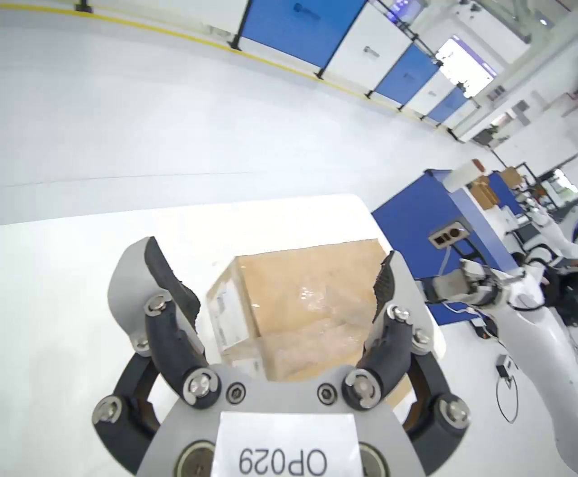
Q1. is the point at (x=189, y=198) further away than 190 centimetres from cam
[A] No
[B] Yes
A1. A

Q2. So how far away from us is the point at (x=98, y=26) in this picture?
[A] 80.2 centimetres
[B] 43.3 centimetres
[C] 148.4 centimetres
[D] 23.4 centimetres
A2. C

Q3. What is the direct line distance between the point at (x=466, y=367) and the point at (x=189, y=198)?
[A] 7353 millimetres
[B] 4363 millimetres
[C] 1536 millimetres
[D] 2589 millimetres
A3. D

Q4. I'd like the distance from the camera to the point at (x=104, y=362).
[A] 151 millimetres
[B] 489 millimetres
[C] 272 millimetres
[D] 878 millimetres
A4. C

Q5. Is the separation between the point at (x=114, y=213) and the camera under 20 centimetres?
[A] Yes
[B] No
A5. B

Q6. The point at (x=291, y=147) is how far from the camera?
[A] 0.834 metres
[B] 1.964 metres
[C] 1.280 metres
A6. B

